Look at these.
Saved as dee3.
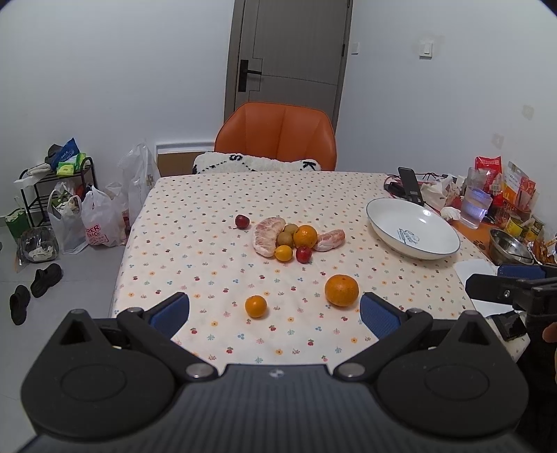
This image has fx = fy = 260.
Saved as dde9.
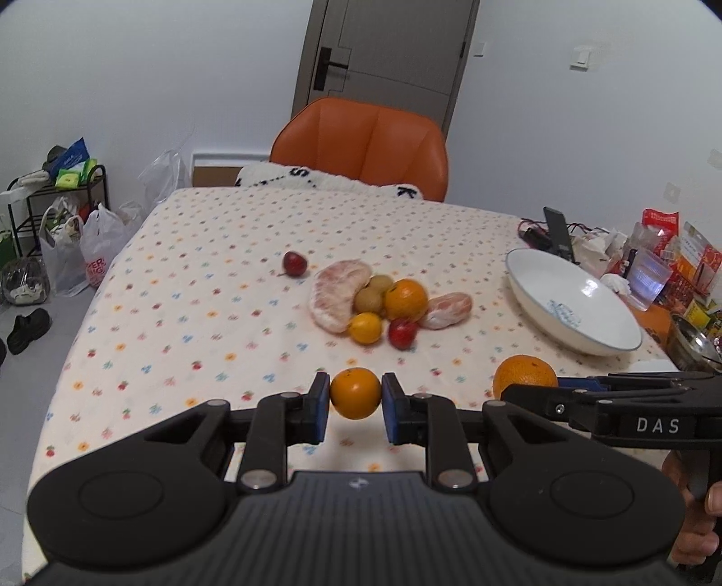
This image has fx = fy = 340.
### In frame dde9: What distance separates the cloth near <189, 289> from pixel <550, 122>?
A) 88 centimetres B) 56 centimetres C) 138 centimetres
C)

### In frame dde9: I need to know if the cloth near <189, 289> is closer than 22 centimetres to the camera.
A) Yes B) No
B)

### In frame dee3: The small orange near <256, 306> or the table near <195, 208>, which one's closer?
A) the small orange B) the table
A)

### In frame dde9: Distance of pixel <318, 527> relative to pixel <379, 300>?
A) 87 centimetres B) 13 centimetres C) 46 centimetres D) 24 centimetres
D)

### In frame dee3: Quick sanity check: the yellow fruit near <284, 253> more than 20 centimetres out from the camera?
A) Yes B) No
A)

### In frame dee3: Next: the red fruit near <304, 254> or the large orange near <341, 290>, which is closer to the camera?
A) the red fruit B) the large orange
B)

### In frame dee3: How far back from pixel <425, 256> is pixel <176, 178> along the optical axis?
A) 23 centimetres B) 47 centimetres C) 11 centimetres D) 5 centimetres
A)

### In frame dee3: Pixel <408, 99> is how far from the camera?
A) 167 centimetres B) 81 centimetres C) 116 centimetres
C)

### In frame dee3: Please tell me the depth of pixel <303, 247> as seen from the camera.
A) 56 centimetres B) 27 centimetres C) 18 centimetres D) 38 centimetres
D)

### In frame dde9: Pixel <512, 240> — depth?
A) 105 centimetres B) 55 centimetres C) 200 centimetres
B)

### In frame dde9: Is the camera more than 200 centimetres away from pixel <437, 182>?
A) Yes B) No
B)

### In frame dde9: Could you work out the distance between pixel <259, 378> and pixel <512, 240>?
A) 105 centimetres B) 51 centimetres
B)

